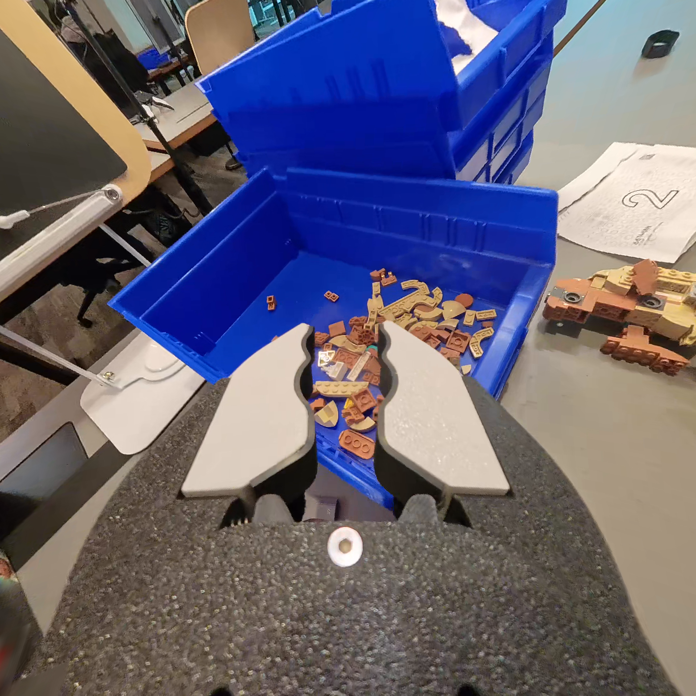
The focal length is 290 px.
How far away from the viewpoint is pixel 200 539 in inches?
2.13

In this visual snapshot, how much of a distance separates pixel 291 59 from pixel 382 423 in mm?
292

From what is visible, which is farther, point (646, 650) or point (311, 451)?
point (311, 451)

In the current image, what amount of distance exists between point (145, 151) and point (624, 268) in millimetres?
491

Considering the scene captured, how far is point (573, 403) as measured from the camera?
9.16 inches

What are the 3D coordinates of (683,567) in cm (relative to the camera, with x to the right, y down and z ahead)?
(19.7, 12.8, 17.1)

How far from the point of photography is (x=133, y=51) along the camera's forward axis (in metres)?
4.490

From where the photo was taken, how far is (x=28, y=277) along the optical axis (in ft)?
0.927

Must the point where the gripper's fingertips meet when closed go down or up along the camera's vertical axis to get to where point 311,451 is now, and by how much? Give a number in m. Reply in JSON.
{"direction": "down", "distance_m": 0.035}

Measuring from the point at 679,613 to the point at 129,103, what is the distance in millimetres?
2592

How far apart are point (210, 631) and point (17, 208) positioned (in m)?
0.400

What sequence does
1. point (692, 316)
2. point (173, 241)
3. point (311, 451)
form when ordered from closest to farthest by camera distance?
point (311, 451), point (692, 316), point (173, 241)

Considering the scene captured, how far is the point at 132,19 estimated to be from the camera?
15.375 ft

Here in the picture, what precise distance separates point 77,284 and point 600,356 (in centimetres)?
213.2

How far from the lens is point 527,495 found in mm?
61

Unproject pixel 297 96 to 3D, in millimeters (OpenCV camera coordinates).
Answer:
(-44, -215, 250)

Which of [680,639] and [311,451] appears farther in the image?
[680,639]

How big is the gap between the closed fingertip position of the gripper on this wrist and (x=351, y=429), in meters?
0.122

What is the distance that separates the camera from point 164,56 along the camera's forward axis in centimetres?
283.2

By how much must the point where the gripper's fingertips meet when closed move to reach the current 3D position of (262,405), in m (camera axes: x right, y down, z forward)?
(-0.024, 0.026, -0.060)

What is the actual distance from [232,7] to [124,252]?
126.1 cm

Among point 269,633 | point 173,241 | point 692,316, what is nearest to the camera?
point 269,633

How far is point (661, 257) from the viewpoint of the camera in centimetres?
26.7

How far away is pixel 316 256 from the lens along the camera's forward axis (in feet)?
1.222

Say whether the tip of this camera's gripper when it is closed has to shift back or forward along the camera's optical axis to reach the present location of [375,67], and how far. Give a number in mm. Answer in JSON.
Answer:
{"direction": "forward", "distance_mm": 54}

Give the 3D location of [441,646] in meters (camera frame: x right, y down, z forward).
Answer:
(0.013, 0.040, 0.040)

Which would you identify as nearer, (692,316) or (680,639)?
(680,639)
